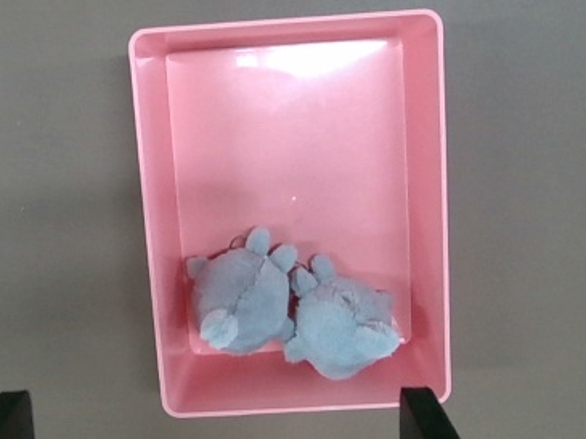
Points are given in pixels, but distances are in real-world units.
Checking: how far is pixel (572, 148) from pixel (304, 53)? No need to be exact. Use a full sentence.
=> A straight line from pixel (572, 148) to pixel (304, 53) would be 10 in long.
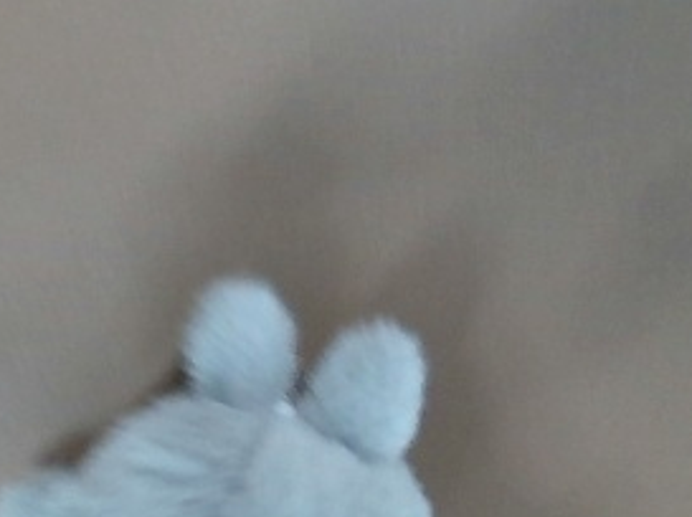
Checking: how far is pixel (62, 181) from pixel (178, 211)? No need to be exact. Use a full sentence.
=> A straight line from pixel (62, 181) to pixel (178, 211) would be 1 in long.
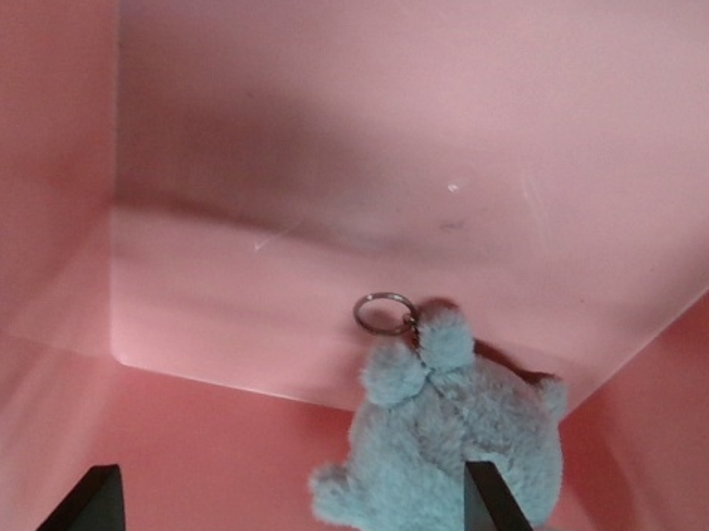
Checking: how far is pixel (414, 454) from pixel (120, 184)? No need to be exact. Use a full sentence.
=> A straight line from pixel (414, 454) to pixel (120, 184) would be 6 in long.
